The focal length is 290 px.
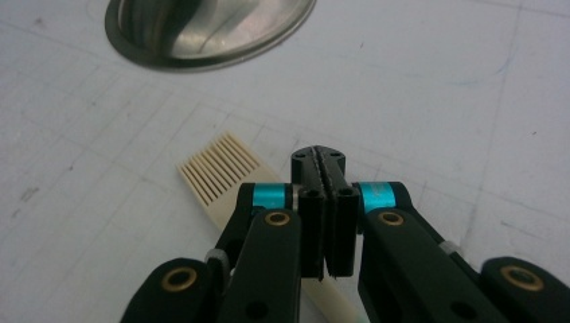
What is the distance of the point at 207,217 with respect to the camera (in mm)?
124

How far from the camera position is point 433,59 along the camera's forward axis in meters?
0.155

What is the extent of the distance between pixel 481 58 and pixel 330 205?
136 millimetres

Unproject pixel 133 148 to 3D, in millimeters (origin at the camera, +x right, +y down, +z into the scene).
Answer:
(-76, -6, 146)

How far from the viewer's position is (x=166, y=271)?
2.17 inches

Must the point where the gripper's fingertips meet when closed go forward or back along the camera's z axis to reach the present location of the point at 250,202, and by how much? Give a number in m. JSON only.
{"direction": "back", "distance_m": 0.031}

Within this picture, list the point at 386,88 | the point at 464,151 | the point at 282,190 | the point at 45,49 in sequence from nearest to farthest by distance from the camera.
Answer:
the point at 282,190, the point at 464,151, the point at 386,88, the point at 45,49

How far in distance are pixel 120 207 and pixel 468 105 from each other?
0.555 feet

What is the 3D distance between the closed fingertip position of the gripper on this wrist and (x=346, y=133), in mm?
38

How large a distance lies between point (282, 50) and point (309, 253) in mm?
129

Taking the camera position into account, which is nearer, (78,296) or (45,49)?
(78,296)

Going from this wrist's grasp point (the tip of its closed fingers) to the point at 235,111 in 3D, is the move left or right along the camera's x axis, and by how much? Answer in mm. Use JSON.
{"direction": "left", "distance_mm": 34}

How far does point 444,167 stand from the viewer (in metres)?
0.125

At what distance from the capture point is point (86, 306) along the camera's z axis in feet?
0.366

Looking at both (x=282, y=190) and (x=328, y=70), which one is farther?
(x=328, y=70)

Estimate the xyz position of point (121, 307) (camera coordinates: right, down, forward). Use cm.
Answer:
(-6.2, 5.5, 11.0)

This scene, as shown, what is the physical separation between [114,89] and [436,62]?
0.587 feet

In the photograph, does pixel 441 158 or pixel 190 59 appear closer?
pixel 441 158

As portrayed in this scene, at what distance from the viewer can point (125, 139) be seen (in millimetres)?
149

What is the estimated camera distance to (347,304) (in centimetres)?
9.6

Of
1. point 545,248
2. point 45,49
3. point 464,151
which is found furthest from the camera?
point 45,49

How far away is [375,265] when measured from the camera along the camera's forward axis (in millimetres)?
66

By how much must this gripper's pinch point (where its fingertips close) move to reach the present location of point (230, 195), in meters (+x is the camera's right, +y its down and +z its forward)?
(-0.030, 0.007, 0.004)

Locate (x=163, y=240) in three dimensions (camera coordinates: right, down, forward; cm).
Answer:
(-5.1, 3.3, 12.1)

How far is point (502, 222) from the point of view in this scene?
112 millimetres

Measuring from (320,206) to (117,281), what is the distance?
0.092 meters

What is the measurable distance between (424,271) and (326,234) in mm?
30
